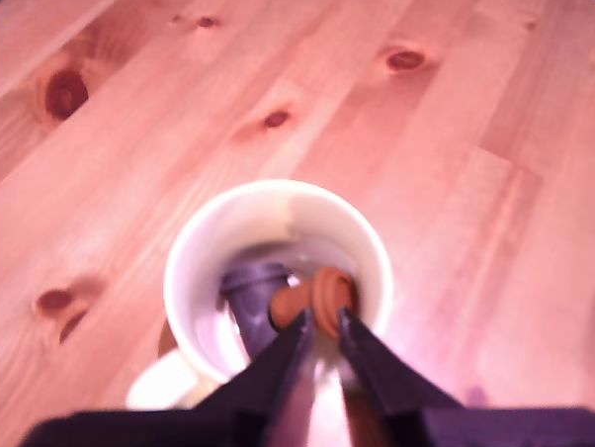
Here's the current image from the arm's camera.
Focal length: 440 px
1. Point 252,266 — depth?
20.6 cm
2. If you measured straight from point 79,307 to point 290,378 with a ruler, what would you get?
18.3 cm
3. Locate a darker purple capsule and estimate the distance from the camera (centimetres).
254,283, 20.1 cm
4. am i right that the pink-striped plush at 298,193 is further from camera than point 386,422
I can't tell, because I don't see any pink-striped plush.
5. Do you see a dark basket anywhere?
No
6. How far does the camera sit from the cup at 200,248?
17.7 cm
